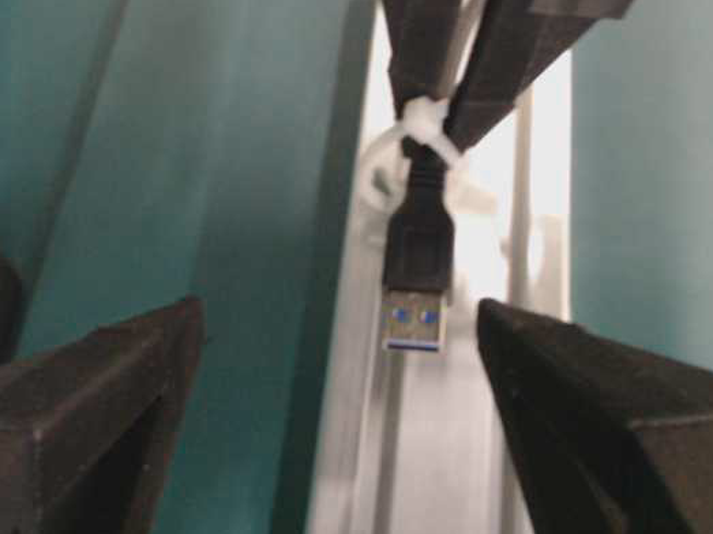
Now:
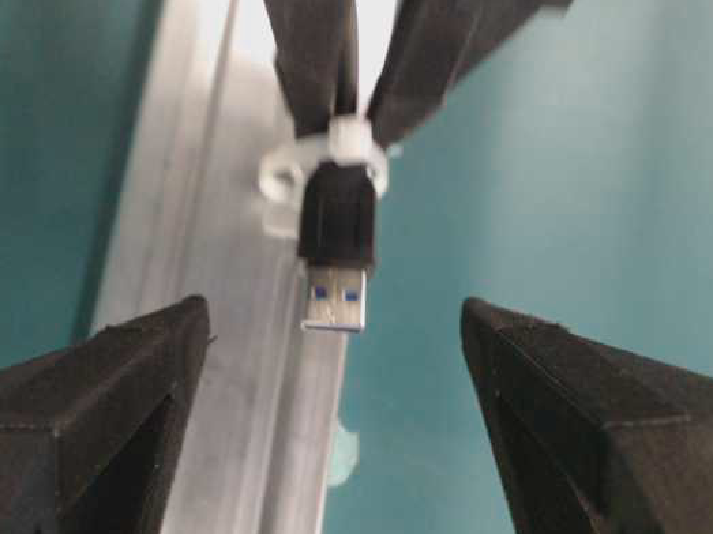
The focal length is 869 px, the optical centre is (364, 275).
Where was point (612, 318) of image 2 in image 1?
out of view
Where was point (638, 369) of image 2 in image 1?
on the gripper
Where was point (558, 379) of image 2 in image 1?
on the gripper
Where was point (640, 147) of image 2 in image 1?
out of view
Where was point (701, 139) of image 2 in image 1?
out of view
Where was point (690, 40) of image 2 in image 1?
out of view
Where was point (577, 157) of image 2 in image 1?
out of view
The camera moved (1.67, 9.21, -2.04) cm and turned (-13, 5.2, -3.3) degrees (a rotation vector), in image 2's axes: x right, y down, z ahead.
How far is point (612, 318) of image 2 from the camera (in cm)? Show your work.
Same point in image 1: out of view, so can't triangulate
Estimated depth ~ 24.7 cm
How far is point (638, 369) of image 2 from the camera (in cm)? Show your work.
Same point in image 1: it moves with the camera, so can't triangulate
Estimated depth ~ 10.0 cm
